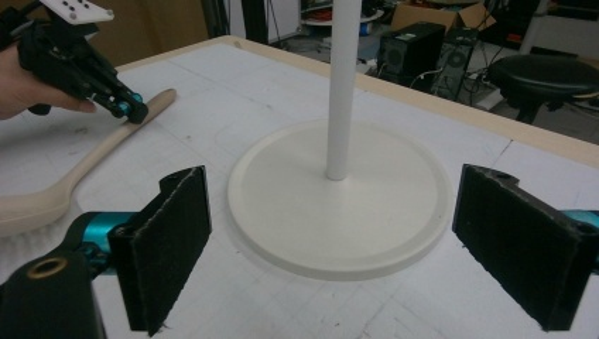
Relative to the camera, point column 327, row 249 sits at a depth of 22.9 centimeters.
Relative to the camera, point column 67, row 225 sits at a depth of 27.7 centimeters.
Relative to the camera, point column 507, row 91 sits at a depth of 99.0 centimeters.
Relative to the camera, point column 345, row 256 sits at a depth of 22.3 centimeters.
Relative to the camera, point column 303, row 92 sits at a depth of 46.7 centimeters.
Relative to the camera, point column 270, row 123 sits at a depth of 39.9 centimeters.
